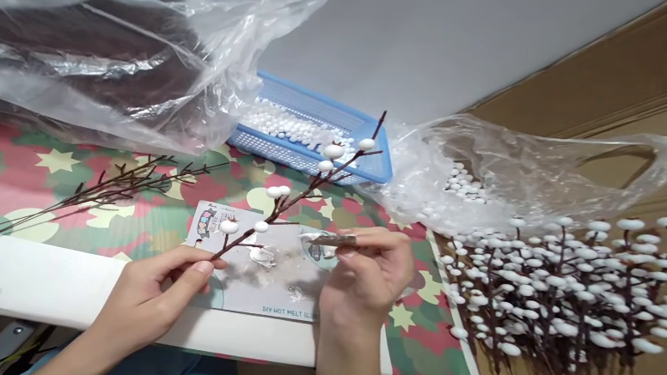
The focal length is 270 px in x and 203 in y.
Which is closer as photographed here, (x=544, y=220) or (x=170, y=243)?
(x=170, y=243)

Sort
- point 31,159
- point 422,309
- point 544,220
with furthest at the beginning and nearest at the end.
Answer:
point 544,220
point 422,309
point 31,159

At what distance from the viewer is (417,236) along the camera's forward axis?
0.51 metres

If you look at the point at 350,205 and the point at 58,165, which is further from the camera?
the point at 350,205

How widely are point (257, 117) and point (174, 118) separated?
22.7 centimetres

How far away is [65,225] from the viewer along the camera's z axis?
17.4 cm

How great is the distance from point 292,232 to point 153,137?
0.722 feet

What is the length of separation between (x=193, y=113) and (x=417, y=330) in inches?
16.63

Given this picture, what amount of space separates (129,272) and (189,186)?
16.2 centimetres

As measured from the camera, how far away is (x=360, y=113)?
1.725ft

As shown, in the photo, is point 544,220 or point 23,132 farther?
point 544,220

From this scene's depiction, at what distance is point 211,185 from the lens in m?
0.31

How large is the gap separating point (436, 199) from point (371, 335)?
341mm

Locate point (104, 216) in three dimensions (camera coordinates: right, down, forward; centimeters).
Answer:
(-21.5, 3.7, 20.1)

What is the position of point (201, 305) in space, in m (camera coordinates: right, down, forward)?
(-0.115, 0.146, 0.217)

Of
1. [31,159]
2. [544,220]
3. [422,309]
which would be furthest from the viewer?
[544,220]

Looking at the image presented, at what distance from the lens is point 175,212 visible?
0.832 ft

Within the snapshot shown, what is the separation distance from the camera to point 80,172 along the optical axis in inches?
8.16

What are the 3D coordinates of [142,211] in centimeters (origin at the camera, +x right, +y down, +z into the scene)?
(-19.0, 3.1, 22.9)

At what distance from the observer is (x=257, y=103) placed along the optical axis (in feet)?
1.40

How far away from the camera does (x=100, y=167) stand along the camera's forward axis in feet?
0.74

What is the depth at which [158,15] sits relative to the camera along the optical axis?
0.15 m

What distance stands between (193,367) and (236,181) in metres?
0.34
